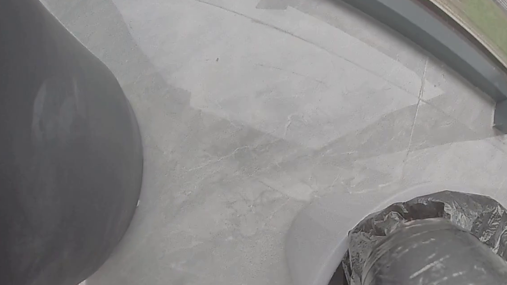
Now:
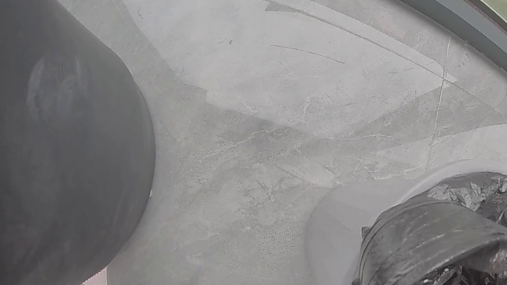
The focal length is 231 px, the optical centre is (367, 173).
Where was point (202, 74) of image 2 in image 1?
[189, 90]
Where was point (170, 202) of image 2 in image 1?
[157, 212]
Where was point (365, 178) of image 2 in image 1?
[341, 193]
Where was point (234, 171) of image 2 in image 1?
[218, 184]
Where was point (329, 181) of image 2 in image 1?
[307, 194]
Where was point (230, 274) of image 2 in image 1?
[213, 281]
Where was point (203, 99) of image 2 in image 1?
[190, 115]
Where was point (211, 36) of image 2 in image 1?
[199, 53]
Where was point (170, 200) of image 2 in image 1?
[157, 210]
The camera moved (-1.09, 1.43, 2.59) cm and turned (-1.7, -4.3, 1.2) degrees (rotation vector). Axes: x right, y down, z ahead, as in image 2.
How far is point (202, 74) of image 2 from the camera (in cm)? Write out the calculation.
Match in image 1: (189, 90)
Lens distortion: too large to triangulate
Depth by eye ≈ 28.0 cm
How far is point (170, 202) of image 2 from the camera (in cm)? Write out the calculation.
Match in image 1: (157, 212)
Lens distortion: too large to triangulate
Depth by eye ≈ 26.7 cm
